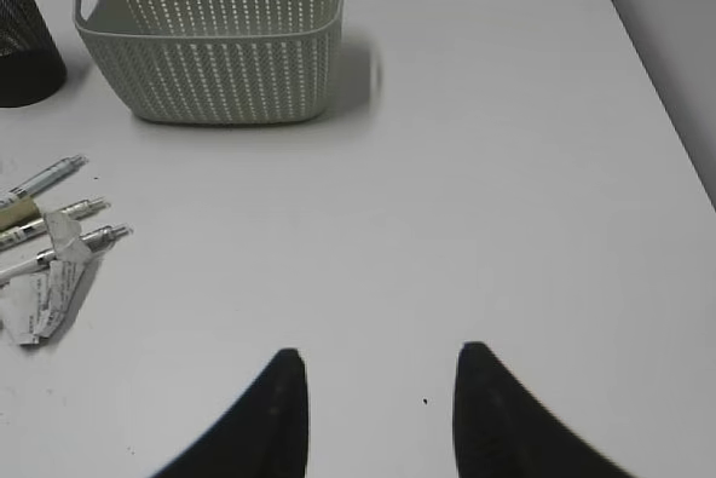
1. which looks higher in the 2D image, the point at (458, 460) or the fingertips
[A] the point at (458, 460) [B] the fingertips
[B]
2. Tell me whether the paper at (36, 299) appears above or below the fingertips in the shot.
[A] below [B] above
[B]
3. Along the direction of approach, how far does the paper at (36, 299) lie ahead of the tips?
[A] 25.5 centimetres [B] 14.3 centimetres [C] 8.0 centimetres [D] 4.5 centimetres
[A]
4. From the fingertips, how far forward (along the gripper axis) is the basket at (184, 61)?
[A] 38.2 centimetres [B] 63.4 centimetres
[A]
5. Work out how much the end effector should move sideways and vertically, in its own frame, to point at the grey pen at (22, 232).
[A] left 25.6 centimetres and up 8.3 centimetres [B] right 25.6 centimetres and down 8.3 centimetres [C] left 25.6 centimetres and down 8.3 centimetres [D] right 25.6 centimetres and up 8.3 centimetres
[C]
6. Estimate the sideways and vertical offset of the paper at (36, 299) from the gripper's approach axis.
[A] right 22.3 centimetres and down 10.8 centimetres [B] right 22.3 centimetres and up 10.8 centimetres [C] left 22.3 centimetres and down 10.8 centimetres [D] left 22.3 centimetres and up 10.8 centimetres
[C]
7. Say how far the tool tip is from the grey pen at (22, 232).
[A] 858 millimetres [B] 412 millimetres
[B]
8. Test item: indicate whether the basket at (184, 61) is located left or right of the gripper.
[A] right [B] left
[B]
